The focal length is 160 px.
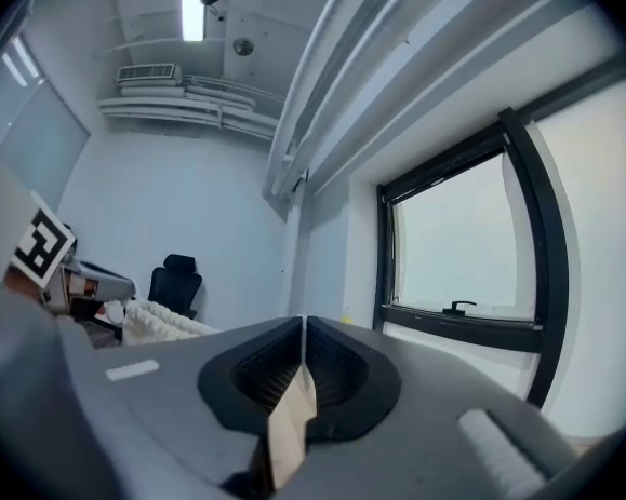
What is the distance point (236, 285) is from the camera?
166.7cm

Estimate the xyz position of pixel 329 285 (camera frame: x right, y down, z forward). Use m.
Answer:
(0.113, 0.248, 1.123)

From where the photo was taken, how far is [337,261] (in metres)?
1.059

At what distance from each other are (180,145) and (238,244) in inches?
62.10

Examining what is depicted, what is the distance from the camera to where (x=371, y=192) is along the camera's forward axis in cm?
109.7

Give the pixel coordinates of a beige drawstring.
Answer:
(291, 417)

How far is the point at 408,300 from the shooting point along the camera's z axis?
90.8cm

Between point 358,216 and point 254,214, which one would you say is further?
point 254,214

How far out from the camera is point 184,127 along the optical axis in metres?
1.502

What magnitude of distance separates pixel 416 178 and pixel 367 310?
0.866 metres

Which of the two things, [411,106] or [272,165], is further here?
[272,165]

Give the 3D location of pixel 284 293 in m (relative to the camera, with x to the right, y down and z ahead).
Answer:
(-0.248, 0.388, 1.424)

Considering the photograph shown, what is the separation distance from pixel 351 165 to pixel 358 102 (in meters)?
0.421

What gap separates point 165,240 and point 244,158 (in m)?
1.392

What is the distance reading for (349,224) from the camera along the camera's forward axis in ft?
3.252

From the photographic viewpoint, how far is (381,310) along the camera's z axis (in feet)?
3.244

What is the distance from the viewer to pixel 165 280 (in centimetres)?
123.2

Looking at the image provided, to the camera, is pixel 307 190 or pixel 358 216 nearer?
pixel 358 216

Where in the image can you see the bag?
(161,320)
